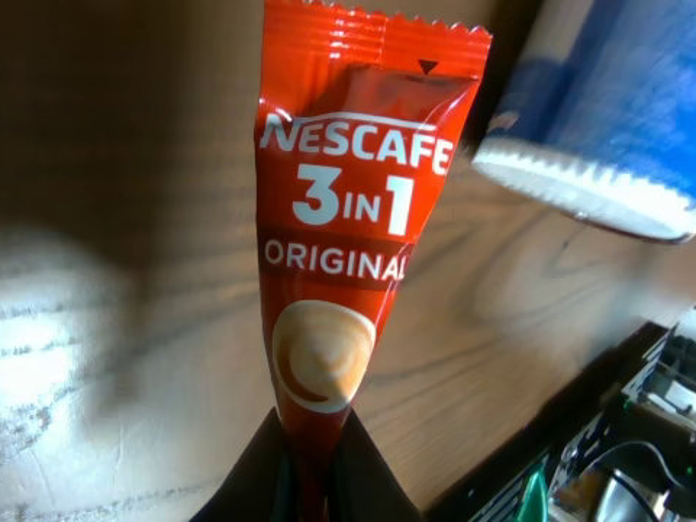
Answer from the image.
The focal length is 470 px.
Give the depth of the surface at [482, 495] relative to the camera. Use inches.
13.4 inches
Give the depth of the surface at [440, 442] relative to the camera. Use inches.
11.3 inches
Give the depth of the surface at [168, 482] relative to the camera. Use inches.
5.7 inches
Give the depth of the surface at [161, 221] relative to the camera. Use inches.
4.5 inches
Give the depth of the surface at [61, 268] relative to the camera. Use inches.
4.0 inches
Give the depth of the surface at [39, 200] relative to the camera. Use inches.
3.6 inches
